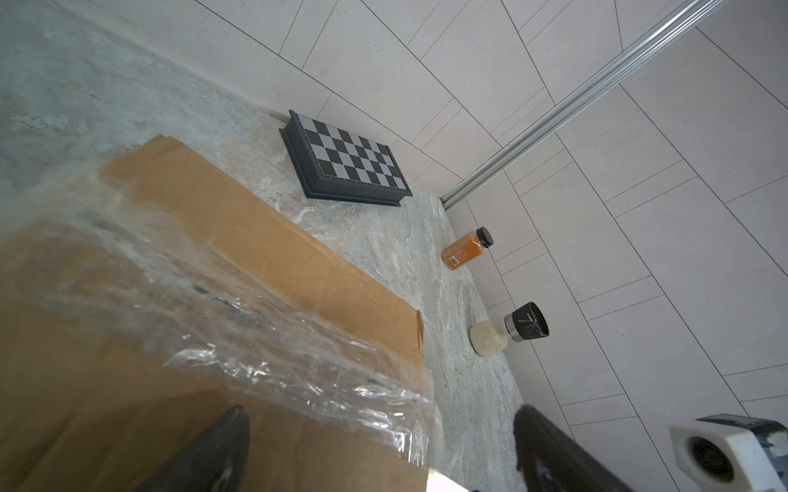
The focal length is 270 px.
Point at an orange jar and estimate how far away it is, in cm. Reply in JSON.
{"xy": [469, 247], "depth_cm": 59.3}
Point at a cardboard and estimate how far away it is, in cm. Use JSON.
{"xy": [99, 414], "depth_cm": 7.4}
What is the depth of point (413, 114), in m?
0.561
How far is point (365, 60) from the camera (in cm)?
44.8
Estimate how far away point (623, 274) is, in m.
0.556
